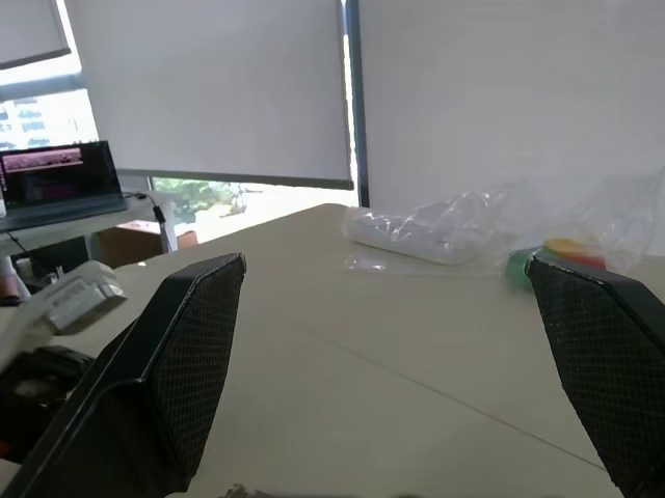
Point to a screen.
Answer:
(58, 176)

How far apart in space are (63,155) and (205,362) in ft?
4.29

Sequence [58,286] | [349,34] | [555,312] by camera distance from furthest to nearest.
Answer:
1. [349,34]
2. [58,286]
3. [555,312]

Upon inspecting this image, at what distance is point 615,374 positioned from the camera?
0.228 ft

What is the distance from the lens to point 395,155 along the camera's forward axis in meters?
0.84

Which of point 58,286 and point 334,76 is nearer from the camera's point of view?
point 58,286

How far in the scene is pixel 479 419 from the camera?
0.28 m

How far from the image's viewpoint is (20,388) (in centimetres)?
19.2

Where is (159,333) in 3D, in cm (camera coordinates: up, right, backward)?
(-1.3, -2.6, -6.4)

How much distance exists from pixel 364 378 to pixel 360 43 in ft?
2.28

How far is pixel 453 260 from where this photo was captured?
51.6cm

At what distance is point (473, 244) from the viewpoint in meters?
0.52

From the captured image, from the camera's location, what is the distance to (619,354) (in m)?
0.07

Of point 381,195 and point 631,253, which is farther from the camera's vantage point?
point 381,195

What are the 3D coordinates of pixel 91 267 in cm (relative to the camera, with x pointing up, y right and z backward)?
(-1.0, -12.2, -21.1)

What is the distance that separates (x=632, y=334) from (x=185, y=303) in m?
0.07

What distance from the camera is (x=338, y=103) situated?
87.8 cm

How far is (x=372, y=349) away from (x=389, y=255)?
0.20 metres
